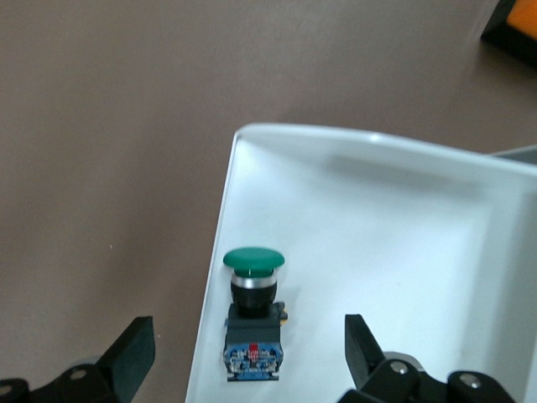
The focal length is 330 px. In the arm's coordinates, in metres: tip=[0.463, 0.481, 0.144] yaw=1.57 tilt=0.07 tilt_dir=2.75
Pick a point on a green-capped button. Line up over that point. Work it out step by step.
Green-capped button: pixel (250, 262)
Going straight down, the gripper lands at: (250, 301)
Error right in the picture ≈ 0.001 m
Error up in the picture ≈ 0.023 m
Picture right, in the arm's axes = (cos(yaw), sin(yaw)) = (cos(1.57), sin(1.57)) = (0.001, 1.000)
Picture up, in the arm's axes = (-sin(yaw), cos(yaw)) = (-1.000, 0.001)
Move = error right × picture right + error up × picture up = 0.001 × (0.001, 1.000) + 0.023 × (-1.000, 0.001) = (-0.023, 0.001) m
Goal = tip + move = (0.463, 0.481) + (-0.023, 0.001) = (0.440, 0.482) m
Length of the move = √((-0.023)² + 0.001²) = 0.023 m
Lined up before the move (within 0.02 m)? 0.023 ≥ 0.02, so no
